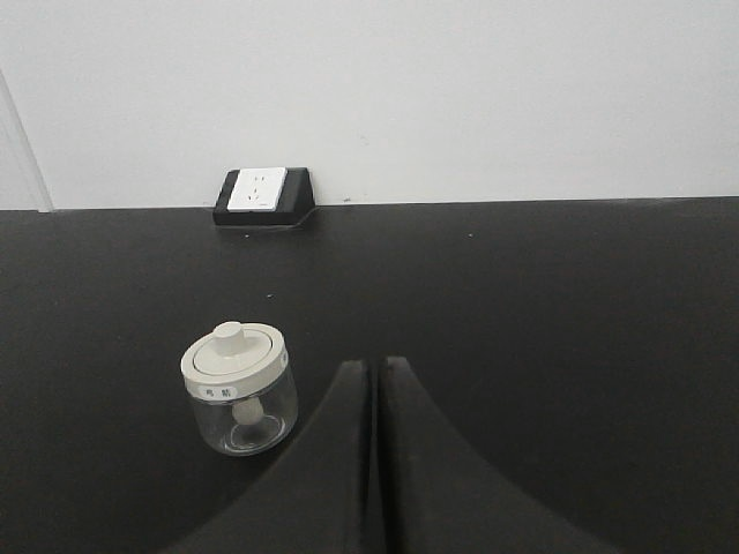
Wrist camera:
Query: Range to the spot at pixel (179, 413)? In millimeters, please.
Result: 520mm
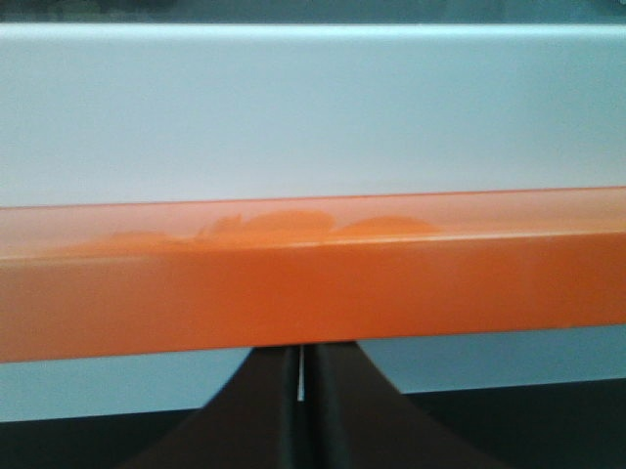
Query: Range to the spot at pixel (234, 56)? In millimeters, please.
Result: 102mm
